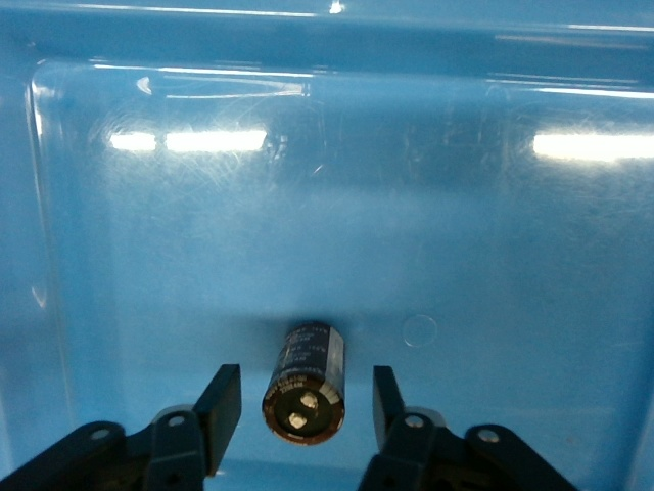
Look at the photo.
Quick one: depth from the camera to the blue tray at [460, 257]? The blue tray at [460, 257] sits about 6.9 in away.
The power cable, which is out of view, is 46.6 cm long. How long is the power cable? The power cable is 46.6 cm long.
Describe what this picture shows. A dark cylindrical capacitor with two metal terminals lies in a shiny blue plastic tray, between two black gripper fingers.
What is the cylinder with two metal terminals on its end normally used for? Storing electrical charge in a circuit
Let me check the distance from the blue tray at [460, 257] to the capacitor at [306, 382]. That's roughly 3.4 in.
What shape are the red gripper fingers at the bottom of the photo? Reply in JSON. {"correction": "The gripper fingers are black, not red.", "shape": "angular, with pointed tips"}
